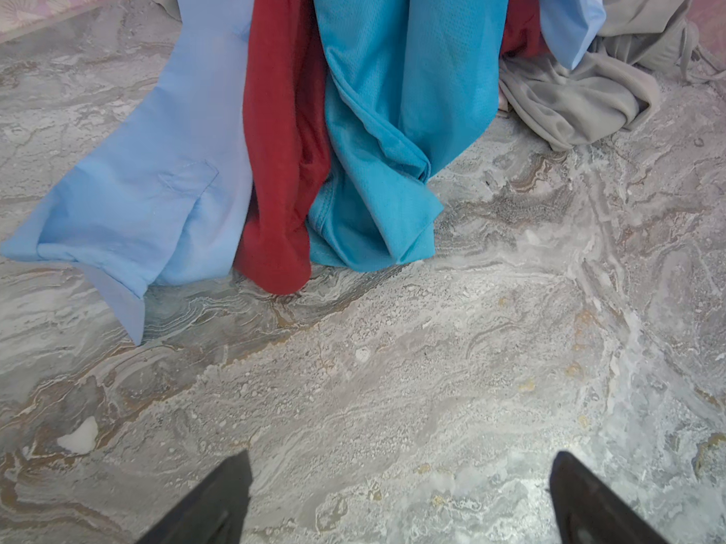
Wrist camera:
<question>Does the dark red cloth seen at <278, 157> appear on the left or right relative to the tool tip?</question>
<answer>Left</answer>
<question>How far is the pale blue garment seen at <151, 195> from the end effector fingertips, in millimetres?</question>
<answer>Approximately 243 millimetres</answer>
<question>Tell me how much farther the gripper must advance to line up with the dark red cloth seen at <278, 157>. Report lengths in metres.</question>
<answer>Approximately 0.150 metres</answer>
